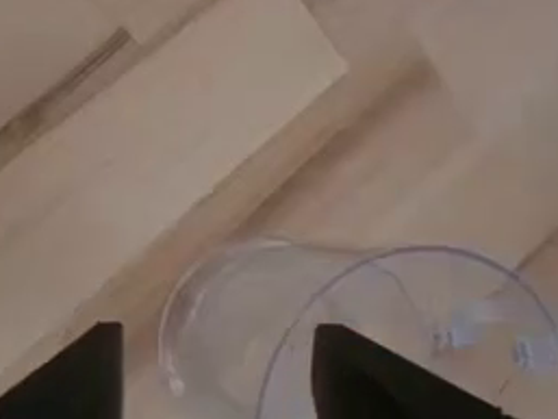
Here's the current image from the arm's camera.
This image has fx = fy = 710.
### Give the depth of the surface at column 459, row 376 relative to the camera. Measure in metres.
0.256

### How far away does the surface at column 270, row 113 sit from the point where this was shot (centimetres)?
22.2

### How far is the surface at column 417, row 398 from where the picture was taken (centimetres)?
8.1

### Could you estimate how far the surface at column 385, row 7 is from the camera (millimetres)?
238

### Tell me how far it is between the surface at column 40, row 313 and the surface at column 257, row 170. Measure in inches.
3.1

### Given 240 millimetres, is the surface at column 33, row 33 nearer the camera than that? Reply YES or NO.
YES.

